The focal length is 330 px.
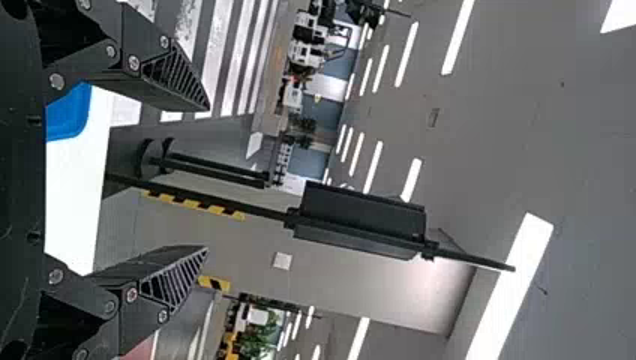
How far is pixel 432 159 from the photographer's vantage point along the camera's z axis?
3842mm

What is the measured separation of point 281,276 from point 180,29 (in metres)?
1.964

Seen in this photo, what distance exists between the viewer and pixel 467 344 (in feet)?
7.996

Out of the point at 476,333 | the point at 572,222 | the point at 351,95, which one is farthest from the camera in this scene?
the point at 351,95

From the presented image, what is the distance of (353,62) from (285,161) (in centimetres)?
339.8

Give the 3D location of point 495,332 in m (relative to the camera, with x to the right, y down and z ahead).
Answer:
(1.191, 1.039, 2.164)

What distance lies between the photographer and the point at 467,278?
256.6 centimetres

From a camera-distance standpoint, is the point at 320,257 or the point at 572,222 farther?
the point at 320,257

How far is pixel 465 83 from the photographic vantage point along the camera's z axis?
11.347 feet

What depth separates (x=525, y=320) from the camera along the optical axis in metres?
1.956

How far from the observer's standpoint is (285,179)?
9.154 m

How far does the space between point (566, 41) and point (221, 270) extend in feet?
9.687

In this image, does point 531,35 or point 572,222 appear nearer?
point 572,222

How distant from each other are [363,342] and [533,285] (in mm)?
3218

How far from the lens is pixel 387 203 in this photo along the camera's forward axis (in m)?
1.797

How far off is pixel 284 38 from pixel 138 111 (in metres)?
4.943

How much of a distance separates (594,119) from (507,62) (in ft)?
3.862

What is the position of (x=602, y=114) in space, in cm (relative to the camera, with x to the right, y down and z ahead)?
(158.3, -35.5, 179.6)

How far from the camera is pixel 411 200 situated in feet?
13.639

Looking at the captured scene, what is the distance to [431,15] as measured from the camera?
513.3 centimetres

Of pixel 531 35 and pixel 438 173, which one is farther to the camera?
pixel 438 173

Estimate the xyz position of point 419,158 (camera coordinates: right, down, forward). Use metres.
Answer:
(1.318, -0.262, 4.257)

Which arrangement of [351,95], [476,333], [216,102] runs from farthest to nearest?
1. [351,95]
2. [216,102]
3. [476,333]
